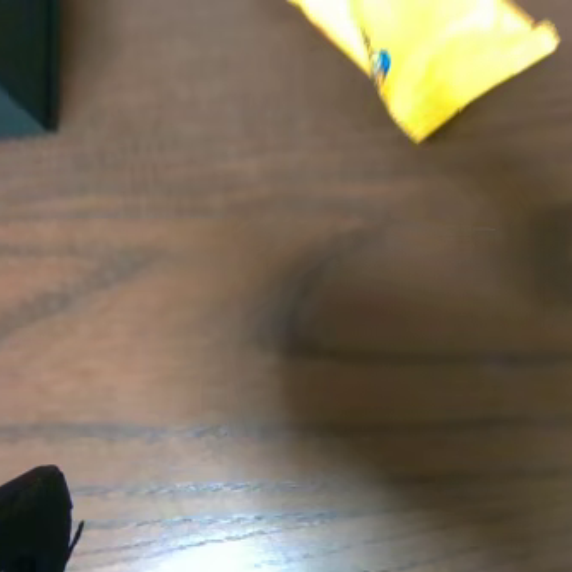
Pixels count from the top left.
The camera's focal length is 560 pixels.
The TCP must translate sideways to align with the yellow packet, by 3.4 centimetres to the right.
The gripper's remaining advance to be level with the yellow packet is 13.0 centimetres.
